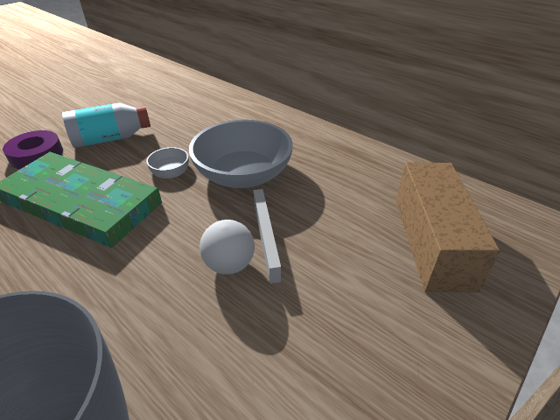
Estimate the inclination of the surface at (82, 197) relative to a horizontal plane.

Approx. 0°

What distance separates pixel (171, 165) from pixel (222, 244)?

Approx. 202 millimeters

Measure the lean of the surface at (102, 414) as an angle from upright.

Approx. 3°

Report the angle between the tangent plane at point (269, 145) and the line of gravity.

Approx. 40°

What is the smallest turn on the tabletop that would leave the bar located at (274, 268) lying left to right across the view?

Approx. 80°

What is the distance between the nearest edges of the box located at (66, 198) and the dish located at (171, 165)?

Approx. 33 millimeters

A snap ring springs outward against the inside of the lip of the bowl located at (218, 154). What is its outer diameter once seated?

Approx. 113 millimeters

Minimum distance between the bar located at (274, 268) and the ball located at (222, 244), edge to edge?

Approx. 10 millimeters

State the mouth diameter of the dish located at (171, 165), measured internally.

Approx. 47 millimeters

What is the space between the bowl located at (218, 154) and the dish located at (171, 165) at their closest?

Approx. 12 millimeters

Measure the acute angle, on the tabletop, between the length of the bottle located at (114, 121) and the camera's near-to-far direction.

Approx. 68°

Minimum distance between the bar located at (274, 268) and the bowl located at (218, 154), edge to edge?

Approx. 10 millimeters

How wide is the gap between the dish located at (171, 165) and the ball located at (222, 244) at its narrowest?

Approx. 134 millimeters

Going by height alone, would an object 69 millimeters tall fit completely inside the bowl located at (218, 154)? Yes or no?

No

